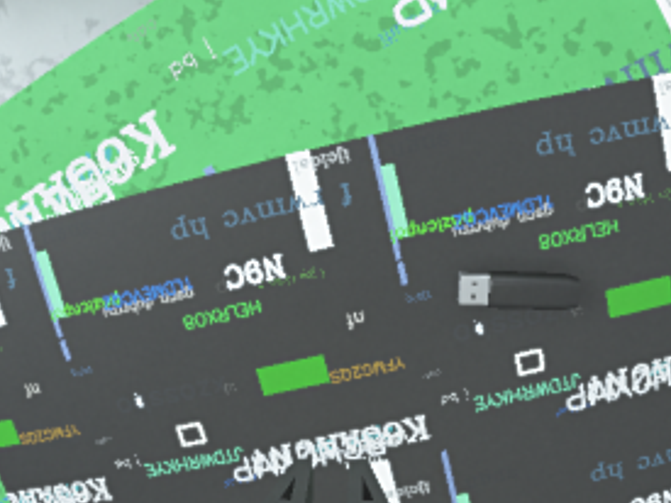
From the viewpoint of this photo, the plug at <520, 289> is 316mm away.
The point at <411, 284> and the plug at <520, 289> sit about 45mm from each other.
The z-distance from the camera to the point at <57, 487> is 358mm.
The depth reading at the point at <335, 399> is 341mm.
